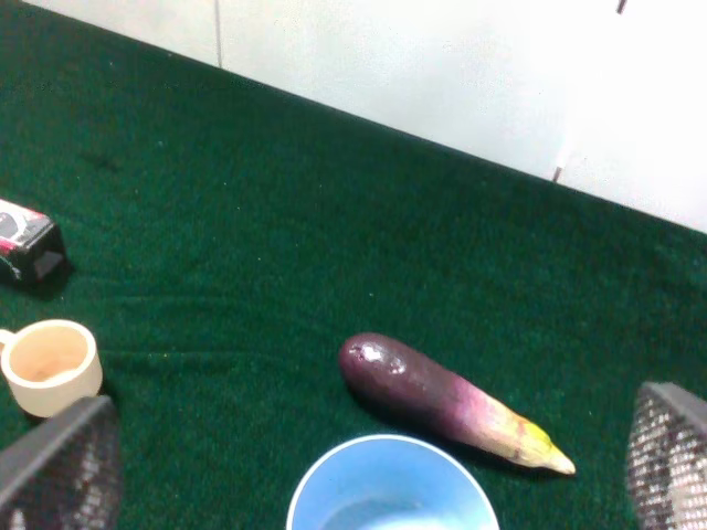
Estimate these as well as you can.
From this photo, how wide is the eggplant @ x=442, y=399? About 1.6 inches across.
How long is the eggplant @ x=442, y=399 in actual size? I'd guess 6.9 inches.
